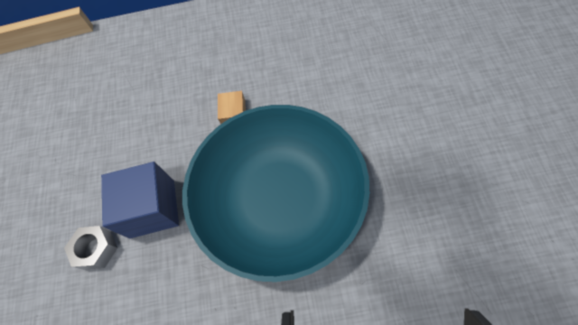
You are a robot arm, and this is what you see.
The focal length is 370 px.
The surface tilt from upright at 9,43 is 0°.
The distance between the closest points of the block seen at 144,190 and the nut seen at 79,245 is 1 cm.
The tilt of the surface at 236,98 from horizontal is 0°.
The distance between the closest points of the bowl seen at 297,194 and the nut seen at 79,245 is 6 cm.
